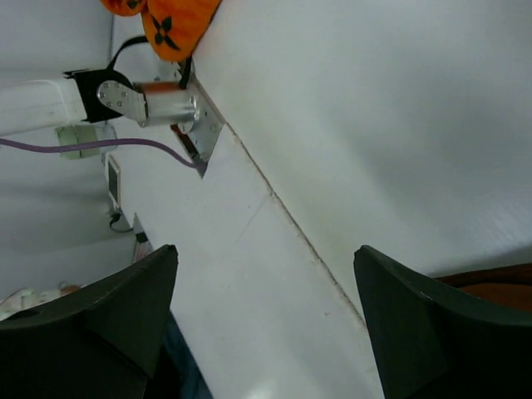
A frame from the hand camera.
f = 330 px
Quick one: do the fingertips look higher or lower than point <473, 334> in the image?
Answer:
Higher
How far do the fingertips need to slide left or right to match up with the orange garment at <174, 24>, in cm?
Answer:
Left by 12.3 cm
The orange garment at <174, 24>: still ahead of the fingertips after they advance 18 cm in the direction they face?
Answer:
Yes
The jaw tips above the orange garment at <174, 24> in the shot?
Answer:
No
